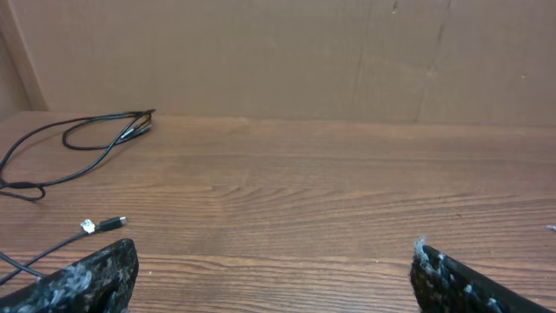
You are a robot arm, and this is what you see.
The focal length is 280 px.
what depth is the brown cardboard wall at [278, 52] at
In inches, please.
It's roughly 22.0 in from the lens.
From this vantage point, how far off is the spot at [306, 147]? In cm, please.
Close to 50.9 cm.
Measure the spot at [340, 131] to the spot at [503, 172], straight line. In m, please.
Approximately 0.279 m.
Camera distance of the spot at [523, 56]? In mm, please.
Close to 559 mm.
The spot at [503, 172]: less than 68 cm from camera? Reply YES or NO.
YES
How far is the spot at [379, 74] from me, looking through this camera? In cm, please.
The camera is 57.8 cm from the spot at [379, 74].
